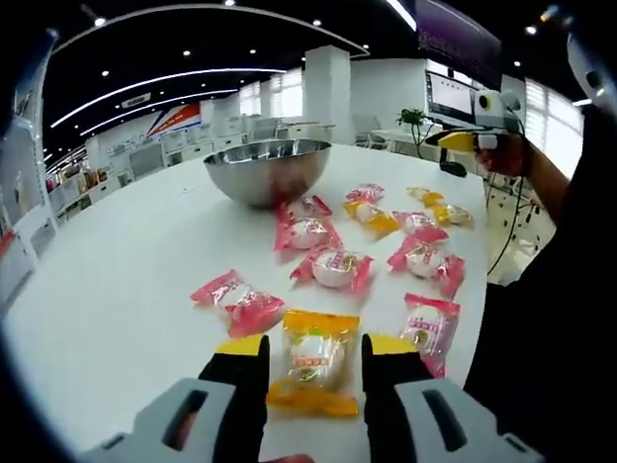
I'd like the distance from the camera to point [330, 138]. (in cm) It's about 373.7 centimeters away.
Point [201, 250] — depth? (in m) Roughly 0.232 meters.
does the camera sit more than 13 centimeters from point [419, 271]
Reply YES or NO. YES
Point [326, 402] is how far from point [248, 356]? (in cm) About 5.1 centimeters apart.
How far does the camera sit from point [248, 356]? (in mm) 80 millimeters or so.
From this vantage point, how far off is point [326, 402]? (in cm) Its depth is about 8.4 centimeters.
